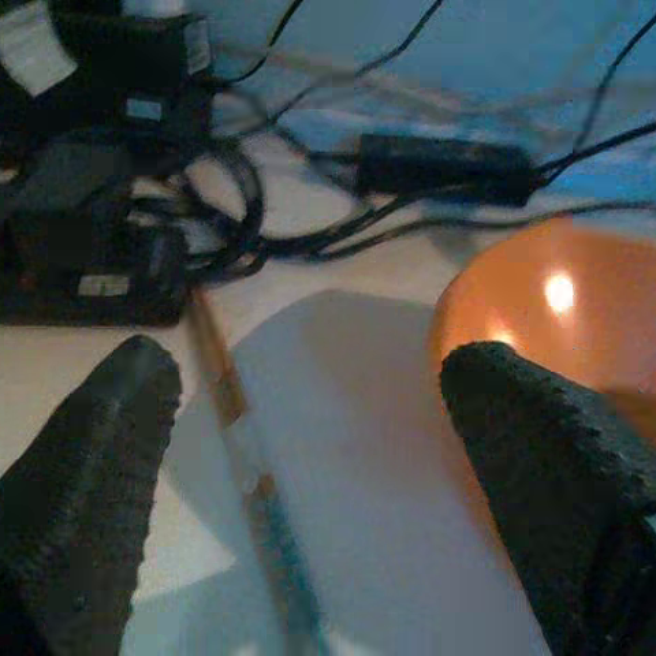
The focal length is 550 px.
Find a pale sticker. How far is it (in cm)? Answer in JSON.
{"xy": [30, 51], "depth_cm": 34.7}
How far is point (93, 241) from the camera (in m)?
0.25
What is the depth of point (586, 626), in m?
0.07
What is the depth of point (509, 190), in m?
0.39
